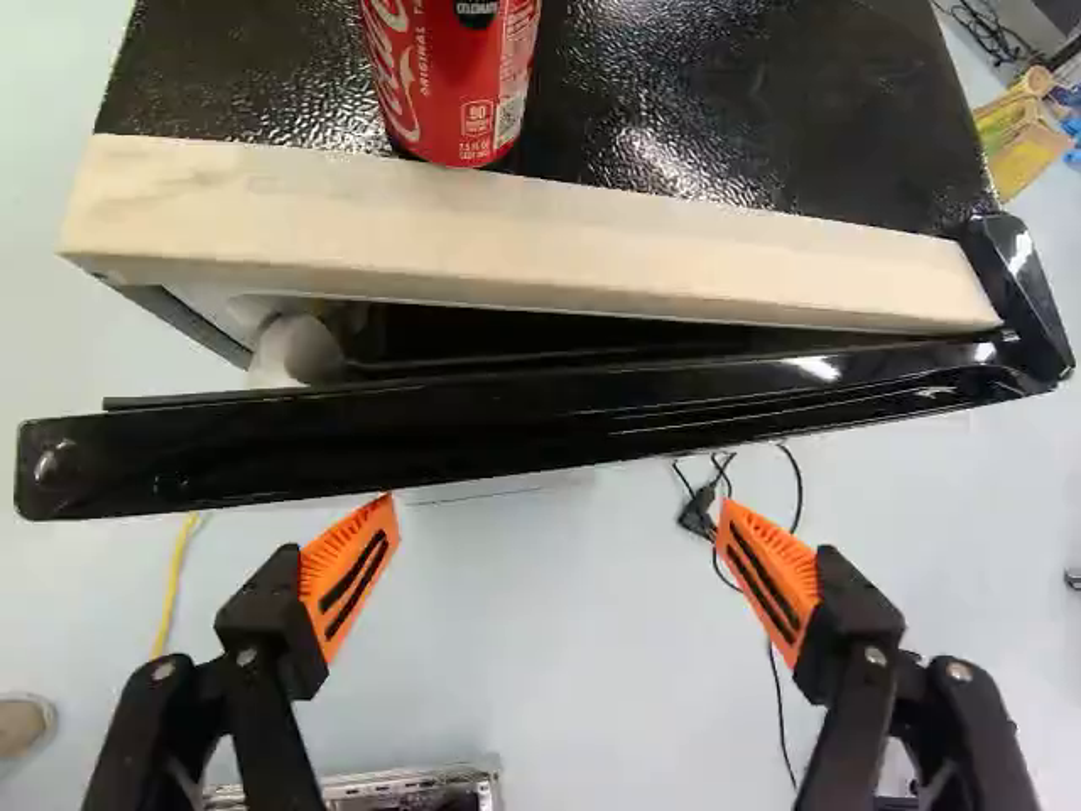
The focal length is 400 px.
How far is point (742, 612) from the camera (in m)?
1.017
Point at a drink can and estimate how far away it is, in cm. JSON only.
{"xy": [441, 85], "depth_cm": 14.6}
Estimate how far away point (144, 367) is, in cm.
80.2
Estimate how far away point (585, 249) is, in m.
0.180
